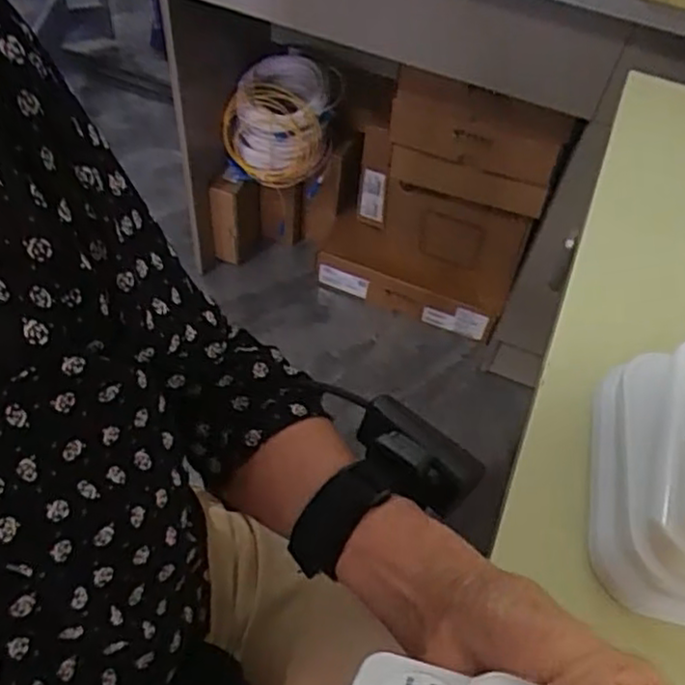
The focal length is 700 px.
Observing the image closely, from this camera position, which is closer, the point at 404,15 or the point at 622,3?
the point at 622,3

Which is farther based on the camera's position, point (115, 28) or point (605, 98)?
point (115, 28)

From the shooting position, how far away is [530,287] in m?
1.202

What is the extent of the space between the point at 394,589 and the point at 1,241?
225 mm

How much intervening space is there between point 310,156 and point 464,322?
426 mm

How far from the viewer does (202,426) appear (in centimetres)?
39.7

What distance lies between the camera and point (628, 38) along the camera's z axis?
77.9 centimetres

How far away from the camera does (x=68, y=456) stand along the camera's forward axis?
26.8 centimetres

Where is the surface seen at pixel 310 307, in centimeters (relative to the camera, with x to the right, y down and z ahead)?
(-6.7, -7.3, 146.9)

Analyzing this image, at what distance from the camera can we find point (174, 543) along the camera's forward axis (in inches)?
12.77

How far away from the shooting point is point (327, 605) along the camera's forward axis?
56.5cm

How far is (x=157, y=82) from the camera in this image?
192.9 centimetres

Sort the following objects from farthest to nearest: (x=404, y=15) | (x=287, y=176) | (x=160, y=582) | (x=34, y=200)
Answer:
(x=287, y=176) > (x=404, y=15) > (x=160, y=582) > (x=34, y=200)

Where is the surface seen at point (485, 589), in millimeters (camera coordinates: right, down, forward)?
(61, 104, 298)

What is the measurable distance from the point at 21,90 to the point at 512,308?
109.5 cm

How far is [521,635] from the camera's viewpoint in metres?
0.273

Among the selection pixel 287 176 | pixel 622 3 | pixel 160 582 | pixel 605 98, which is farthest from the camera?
pixel 287 176

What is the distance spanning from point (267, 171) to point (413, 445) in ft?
3.373

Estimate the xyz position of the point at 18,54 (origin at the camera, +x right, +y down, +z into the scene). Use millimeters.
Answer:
(-108, -96, 234)

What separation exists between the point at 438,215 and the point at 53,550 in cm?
108.7

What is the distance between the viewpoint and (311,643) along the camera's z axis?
560 mm

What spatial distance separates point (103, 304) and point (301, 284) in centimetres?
120.2

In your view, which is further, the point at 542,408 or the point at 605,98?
the point at 542,408
